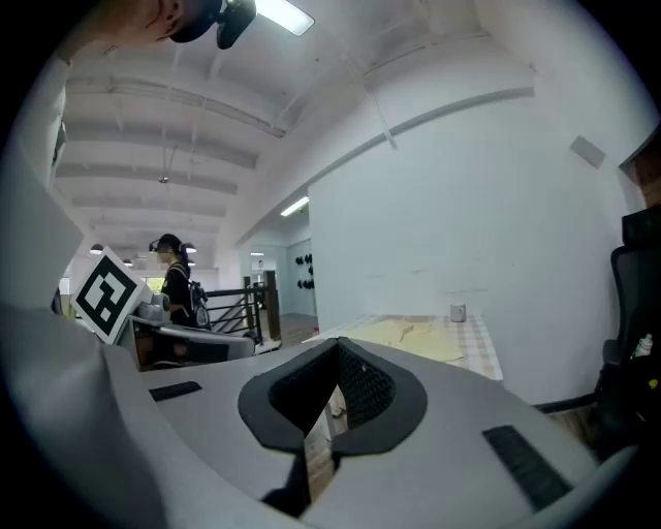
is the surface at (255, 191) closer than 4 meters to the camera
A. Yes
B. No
A

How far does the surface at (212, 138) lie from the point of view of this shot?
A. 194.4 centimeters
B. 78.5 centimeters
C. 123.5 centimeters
A

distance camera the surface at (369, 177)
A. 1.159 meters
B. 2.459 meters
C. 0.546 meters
A

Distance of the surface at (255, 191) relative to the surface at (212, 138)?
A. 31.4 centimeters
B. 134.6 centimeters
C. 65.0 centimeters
B

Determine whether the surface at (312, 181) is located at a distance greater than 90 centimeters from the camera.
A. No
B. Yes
B

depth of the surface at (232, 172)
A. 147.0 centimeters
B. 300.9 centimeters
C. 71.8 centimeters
B

